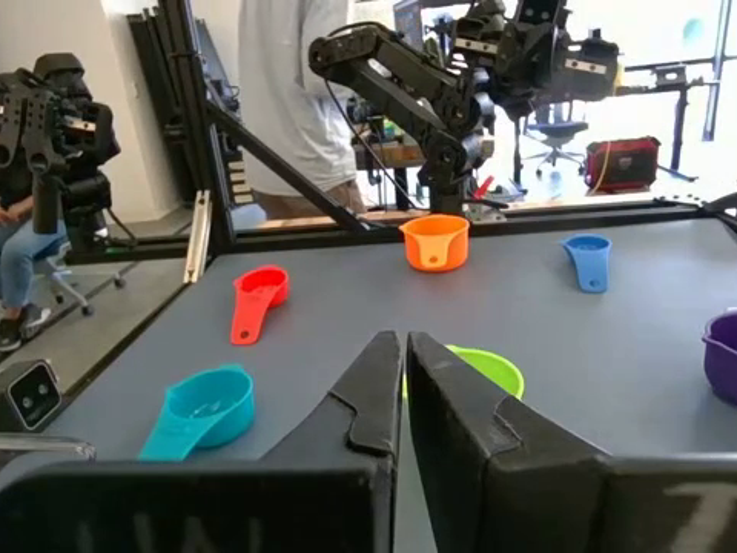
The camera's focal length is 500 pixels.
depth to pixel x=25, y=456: 36.1 cm
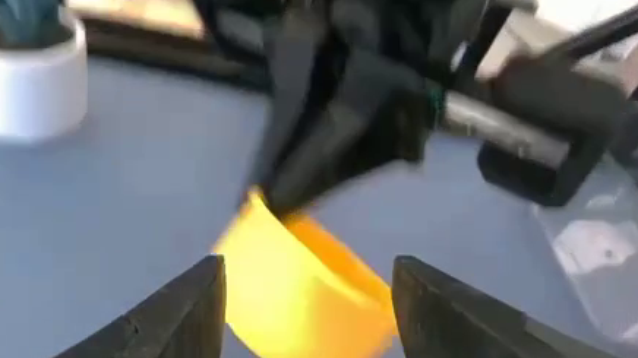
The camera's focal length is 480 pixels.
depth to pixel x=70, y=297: 26.3 cm
